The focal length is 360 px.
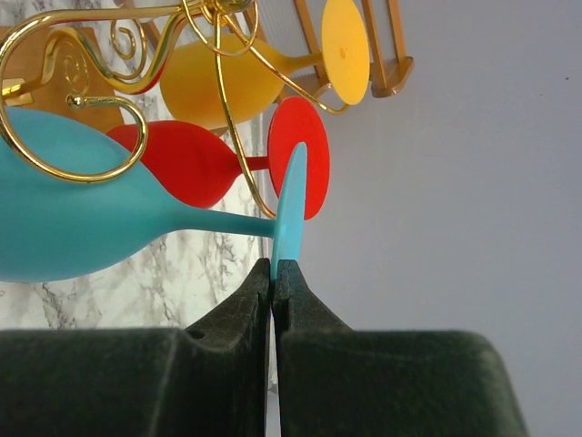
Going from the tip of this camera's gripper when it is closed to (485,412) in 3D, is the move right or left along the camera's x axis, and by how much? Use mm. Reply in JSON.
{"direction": "right", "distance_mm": 23}

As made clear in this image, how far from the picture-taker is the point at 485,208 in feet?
1.752

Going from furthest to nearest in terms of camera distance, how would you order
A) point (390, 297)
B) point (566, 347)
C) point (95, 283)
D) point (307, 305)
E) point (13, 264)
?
point (390, 297) → point (566, 347) → point (95, 283) → point (13, 264) → point (307, 305)

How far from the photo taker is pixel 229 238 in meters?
0.666

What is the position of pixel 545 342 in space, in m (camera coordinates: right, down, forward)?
(0.371, 0.180, 0.520)

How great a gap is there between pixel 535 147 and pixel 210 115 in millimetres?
442

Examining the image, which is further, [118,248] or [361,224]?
[361,224]

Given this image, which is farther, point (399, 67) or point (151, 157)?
point (399, 67)

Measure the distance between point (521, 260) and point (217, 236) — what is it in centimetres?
48.5

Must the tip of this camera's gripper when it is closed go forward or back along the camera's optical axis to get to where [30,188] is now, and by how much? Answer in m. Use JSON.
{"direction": "back", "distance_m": 0.021}

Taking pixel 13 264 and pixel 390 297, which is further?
pixel 390 297

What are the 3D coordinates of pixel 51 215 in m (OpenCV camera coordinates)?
(-0.090, -0.002, 0.133)

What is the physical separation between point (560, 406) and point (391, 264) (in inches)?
12.38

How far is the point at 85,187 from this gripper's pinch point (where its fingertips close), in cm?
8.0

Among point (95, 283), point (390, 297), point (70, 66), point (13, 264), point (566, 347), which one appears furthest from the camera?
point (390, 297)

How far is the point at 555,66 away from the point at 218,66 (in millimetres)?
477

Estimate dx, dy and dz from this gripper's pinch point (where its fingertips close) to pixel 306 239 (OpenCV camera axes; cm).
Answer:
(3.3, 2.1, 57.1)

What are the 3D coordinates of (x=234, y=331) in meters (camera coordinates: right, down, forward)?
(-0.012, 0.024, 0.076)

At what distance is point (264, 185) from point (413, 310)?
1.222 feet

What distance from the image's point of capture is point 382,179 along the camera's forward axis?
61.4 cm

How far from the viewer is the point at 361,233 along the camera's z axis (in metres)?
0.652

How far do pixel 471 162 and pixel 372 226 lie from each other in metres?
0.190

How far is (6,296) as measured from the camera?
1.255 ft

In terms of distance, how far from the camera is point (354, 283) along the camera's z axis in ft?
2.219

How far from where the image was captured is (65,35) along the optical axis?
0.282m

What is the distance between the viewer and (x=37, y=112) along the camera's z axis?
0.482ft

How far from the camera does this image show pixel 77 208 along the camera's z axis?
0.136 m
